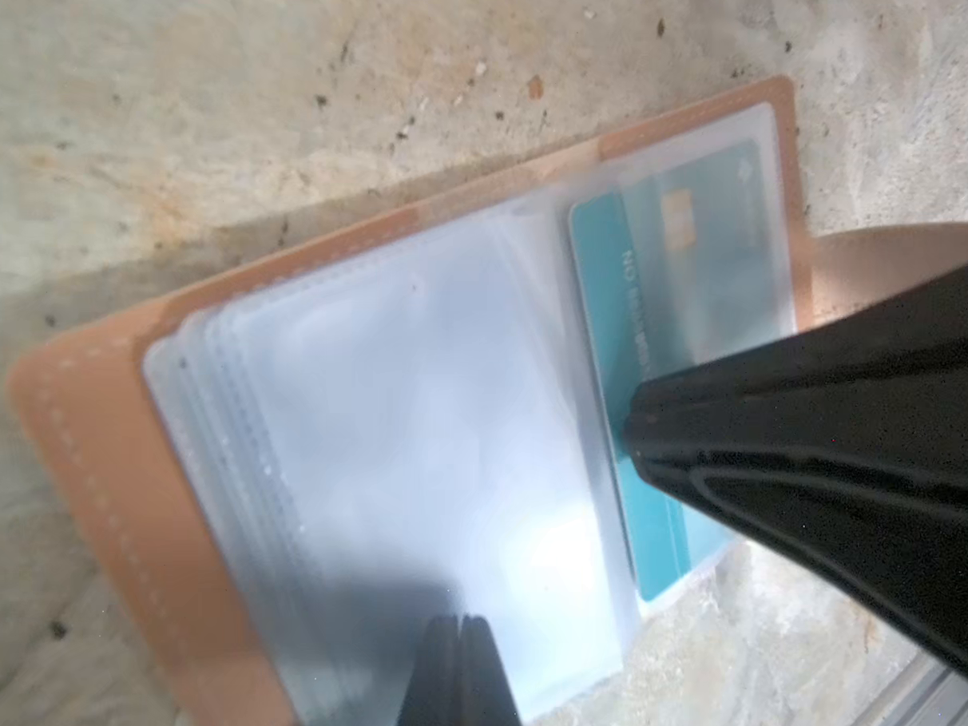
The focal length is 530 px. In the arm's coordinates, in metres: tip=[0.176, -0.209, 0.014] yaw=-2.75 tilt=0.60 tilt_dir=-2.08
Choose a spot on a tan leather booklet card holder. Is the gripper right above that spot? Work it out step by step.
Tan leather booklet card holder: at (86, 457)
Going straight down, the gripper lands at: (424, 615)
Offset right in the image ≈ -0.052 m
Offset up in the image ≈ 0.038 m
Image right, in the arm's axes = (cos(yaw), sin(yaw)) = (cos(-2.75), sin(-2.75)) = (-0.924, -0.382)
Image up, in the arm's axes = (-sin(yaw), cos(yaw)) = (0.382, -0.924)
Move = offset right × image right + offset up × image up = -0.052 × (-0.924, -0.382) + 0.038 × (0.382, -0.924) = (0.063, -0.015) m
Target = tip + move = (0.176, -0.209) + (0.063, -0.015) = (0.239, -0.224) m
Length of the move = √(0.063² + (-0.015)²) = 0.065 m
Lined up (within 0.02 m)? 0.065 ≥ 0.02, so no
